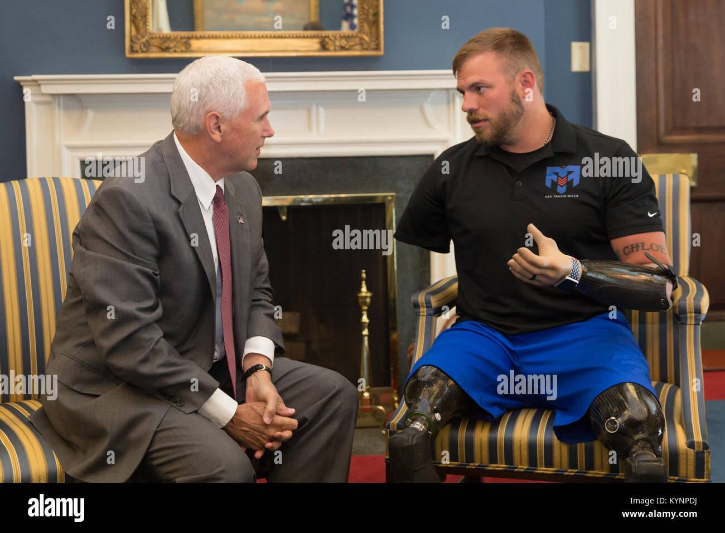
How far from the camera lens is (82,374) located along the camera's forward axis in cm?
147

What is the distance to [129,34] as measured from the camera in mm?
2871

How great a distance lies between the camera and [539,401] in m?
1.62

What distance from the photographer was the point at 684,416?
153cm

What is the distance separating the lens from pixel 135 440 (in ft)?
4.60

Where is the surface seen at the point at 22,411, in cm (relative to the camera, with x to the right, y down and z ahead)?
(-77, 33, 160)

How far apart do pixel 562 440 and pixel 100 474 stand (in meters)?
0.93

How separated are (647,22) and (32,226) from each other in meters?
2.87

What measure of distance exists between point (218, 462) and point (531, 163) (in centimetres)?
105

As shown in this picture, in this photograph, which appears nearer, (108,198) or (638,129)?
(108,198)

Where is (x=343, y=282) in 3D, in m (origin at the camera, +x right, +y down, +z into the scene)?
(-0.08, 0.07, 3.08)

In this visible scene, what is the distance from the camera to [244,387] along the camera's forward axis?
5.34 ft

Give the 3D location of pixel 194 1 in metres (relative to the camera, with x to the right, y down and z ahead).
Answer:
(-0.69, -1.08, 2.91)

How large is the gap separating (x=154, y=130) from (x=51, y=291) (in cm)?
129

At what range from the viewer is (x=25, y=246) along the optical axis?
1798 mm

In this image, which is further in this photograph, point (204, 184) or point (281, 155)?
point (281, 155)

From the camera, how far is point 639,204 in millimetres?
1737

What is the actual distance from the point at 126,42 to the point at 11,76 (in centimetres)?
50

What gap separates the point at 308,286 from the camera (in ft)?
10.1
